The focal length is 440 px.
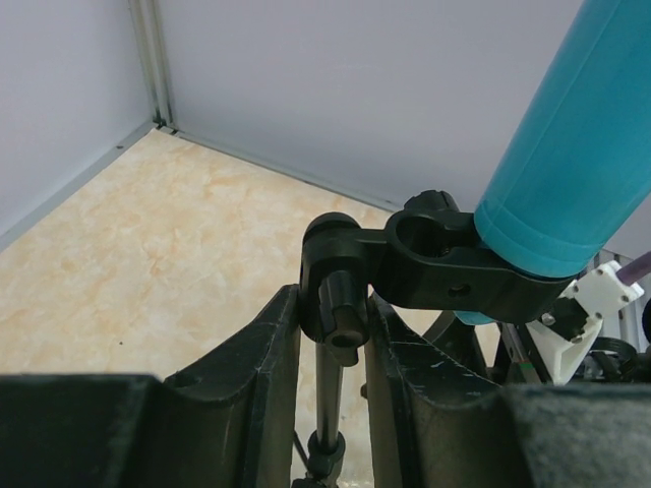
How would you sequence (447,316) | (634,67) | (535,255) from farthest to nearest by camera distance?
(447,316) → (535,255) → (634,67)

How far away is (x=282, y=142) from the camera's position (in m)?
0.738

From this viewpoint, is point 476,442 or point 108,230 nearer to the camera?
point 476,442

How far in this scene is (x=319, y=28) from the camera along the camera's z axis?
1.901ft

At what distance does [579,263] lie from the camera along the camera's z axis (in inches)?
4.19

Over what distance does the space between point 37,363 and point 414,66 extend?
1.820 feet

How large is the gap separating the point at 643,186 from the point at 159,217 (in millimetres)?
590

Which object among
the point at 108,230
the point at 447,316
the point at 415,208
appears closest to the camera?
the point at 415,208

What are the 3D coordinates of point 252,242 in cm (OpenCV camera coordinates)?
(-9.7, -0.2, 59.1)

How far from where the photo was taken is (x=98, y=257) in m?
0.546

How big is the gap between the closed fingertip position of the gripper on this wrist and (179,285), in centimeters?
42.5

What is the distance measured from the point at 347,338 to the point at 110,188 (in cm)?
61.5

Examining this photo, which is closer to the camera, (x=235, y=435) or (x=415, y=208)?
(x=235, y=435)

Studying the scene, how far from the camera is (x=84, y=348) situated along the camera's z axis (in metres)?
0.467

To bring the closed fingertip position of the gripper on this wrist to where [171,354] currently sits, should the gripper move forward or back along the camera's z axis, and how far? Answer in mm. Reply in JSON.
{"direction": "forward", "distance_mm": 325}

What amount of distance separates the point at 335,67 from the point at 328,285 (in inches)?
22.28

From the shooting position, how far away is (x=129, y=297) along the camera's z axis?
514 mm

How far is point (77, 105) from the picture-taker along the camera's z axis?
61.3 centimetres

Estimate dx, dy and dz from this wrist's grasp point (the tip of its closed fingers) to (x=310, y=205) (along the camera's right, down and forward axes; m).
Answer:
(-0.023, -0.076, 0.501)

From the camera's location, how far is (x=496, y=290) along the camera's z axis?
0.114 m

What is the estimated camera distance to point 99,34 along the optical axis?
604 mm

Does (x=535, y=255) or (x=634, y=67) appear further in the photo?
(x=535, y=255)

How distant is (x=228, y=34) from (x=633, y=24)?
65.0 cm

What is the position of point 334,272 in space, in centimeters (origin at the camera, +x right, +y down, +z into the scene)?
(0.2, 0.7, 10.7)

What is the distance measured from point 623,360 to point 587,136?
22.3 centimetres

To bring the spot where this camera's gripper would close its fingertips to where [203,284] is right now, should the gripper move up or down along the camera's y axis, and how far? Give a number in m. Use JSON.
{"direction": "down", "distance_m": 0.030}

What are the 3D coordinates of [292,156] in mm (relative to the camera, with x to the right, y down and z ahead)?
(-56, -150, 752)
